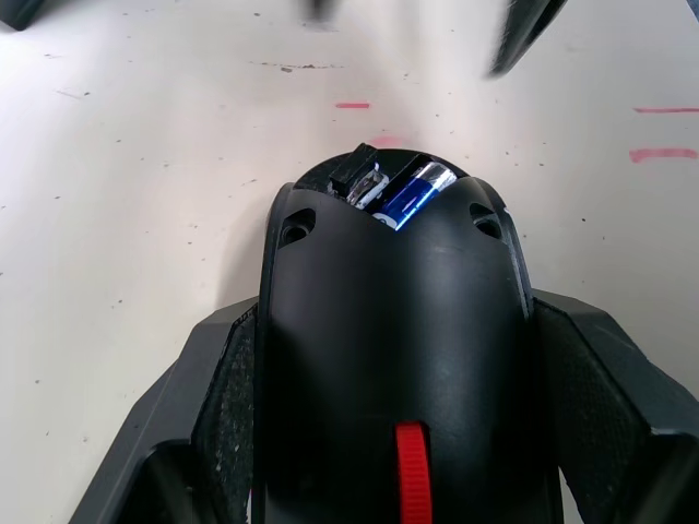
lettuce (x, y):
not in frame
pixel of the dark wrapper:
can't see any dark wrapper
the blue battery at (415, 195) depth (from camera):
9.9 centimetres
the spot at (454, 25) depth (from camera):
17.0 centimetres
